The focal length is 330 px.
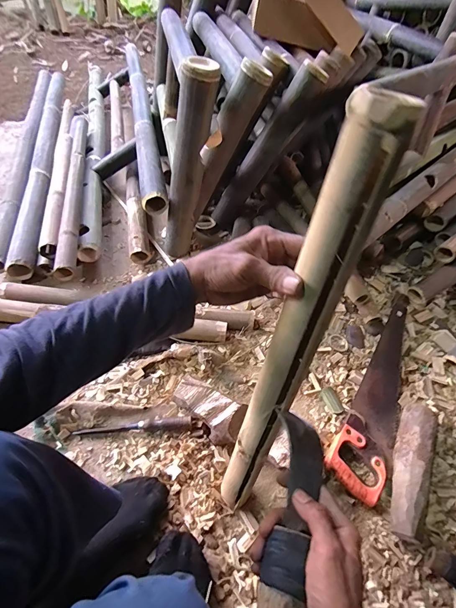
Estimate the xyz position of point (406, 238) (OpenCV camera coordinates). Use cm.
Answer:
(55.1, -20.1, 101.2)

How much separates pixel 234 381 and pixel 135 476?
0.913 feet

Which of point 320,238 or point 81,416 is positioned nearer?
point 320,238

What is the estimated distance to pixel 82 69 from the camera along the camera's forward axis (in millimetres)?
2283

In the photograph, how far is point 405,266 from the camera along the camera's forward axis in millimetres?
1032

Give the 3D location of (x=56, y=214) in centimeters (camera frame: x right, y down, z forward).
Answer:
(-49.3, -25.7, 94.1)

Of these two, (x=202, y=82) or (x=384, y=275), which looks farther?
(x=384, y=275)

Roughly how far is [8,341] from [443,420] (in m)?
0.83

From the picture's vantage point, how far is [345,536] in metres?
0.32

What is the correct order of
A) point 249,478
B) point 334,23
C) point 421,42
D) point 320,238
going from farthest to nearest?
1. point 421,42
2. point 334,23
3. point 249,478
4. point 320,238

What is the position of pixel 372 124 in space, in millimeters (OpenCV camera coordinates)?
(102, -126, 230)

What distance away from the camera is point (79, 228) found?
0.95 meters

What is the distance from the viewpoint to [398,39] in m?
1.09

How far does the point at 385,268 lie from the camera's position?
1.01m

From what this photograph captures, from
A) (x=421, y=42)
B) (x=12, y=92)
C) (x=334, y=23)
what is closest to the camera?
(x=334, y=23)

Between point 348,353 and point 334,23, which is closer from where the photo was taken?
point 348,353

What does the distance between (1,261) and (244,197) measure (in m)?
0.71

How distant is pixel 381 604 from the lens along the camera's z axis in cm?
53.9

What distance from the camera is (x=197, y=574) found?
1.724 ft

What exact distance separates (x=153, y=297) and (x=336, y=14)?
105.4 cm

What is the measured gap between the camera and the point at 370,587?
0.55 meters

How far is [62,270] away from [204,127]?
1.565 ft

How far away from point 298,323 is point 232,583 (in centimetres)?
49.8
